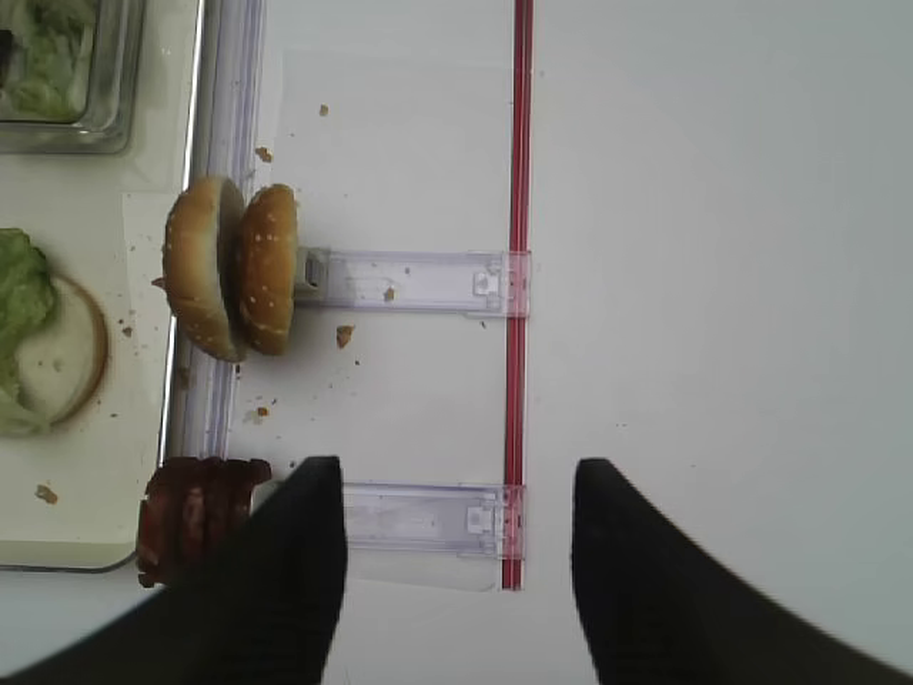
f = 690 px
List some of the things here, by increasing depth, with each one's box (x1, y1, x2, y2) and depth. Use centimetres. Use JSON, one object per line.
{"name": "bread bun slice", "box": [163, 177, 245, 362], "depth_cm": 30.5}
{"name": "bread bun slice", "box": [240, 184, 298, 355], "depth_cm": 31.7}
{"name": "green lettuce", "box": [0, 228, 57, 435], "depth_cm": 37.0}
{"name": "bread bun slice", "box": [14, 275, 108, 424], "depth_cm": 37.8}
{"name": "white tray", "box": [0, 0, 198, 569], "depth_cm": 38.2}
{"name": "green lettuce", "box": [0, 0, 97, 121], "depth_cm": 39.1}
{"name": "clear plastic container", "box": [0, 0, 144, 153], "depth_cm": 39.2}
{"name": "clear plastic rail", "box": [295, 248, 531, 318], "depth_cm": 39.9}
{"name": "white tray", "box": [168, 0, 512, 589], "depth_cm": 41.4}

